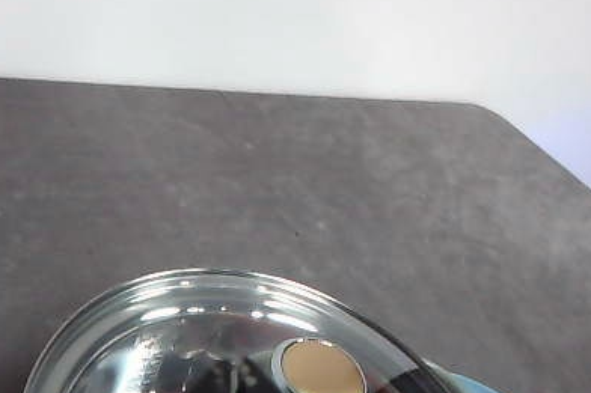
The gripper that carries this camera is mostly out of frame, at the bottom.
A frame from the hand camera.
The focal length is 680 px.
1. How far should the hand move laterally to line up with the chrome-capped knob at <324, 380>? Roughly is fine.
right by 4 cm
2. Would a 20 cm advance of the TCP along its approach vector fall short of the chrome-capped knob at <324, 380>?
no
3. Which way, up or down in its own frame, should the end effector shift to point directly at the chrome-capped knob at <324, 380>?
down
